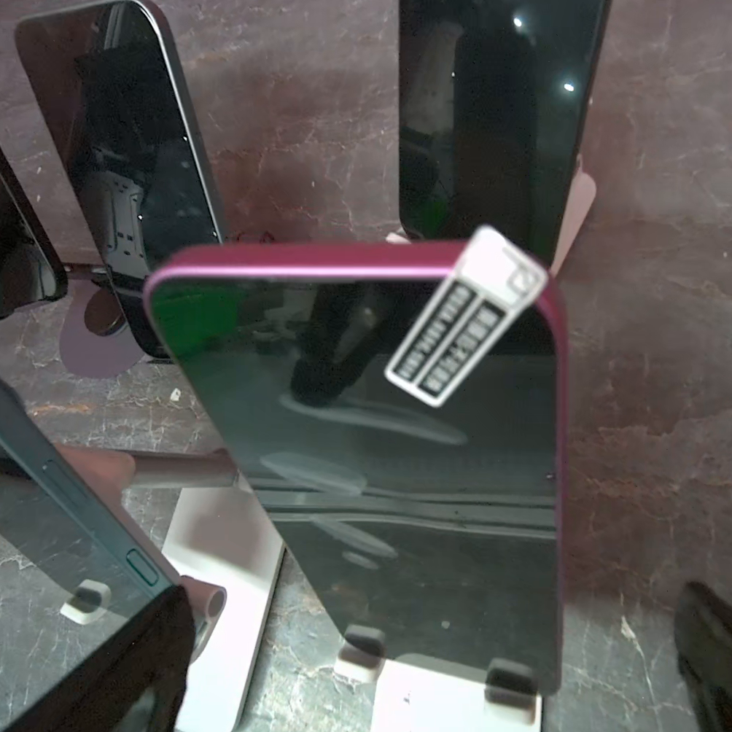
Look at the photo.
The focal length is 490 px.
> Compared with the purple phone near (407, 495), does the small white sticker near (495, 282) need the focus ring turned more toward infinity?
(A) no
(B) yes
(A)
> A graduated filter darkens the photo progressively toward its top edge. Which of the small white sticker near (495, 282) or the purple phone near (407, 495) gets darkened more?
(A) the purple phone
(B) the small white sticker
(B)
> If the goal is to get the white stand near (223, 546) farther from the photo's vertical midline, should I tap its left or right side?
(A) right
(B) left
(A)
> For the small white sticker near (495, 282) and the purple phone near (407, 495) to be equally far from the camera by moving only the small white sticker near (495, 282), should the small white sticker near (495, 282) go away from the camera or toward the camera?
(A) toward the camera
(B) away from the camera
(B)
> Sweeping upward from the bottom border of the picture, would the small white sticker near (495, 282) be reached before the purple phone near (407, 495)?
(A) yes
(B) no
(B)
